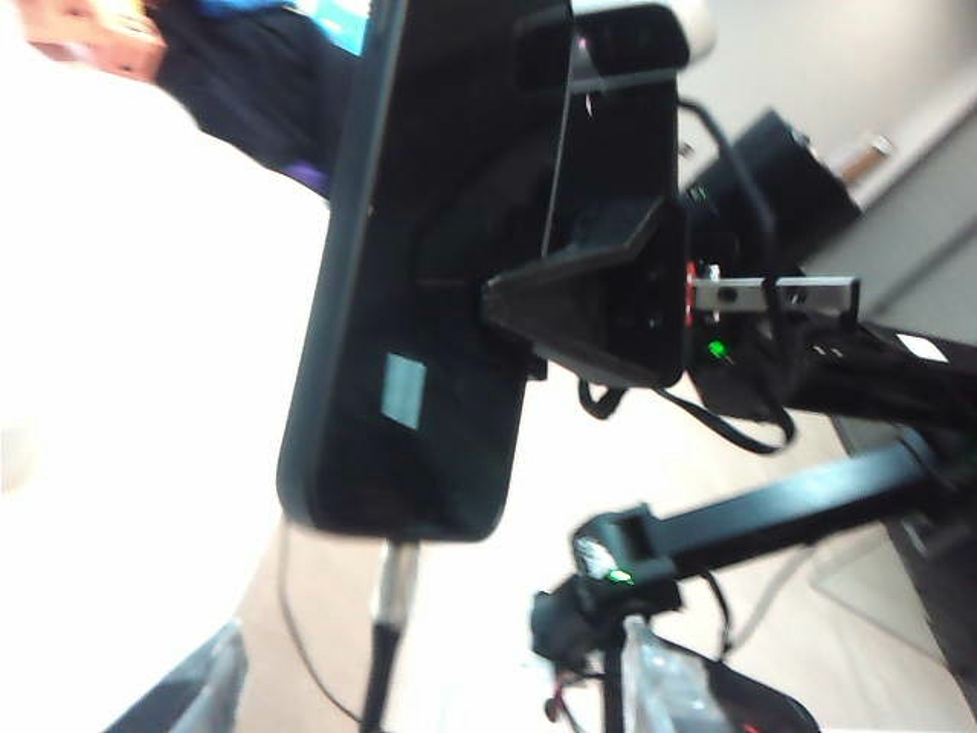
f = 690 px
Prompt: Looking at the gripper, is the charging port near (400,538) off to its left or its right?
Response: Left.

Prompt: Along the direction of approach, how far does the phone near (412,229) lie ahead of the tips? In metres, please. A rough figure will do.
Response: ~0.09 m.

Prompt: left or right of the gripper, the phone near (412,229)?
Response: Left.

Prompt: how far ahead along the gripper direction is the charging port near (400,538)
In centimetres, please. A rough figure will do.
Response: ~6 cm.

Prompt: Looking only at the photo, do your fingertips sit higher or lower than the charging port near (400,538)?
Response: Lower.

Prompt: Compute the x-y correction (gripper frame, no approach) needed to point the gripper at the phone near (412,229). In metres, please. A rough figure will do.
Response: Left by 0.01 m; up by 0.03 m.

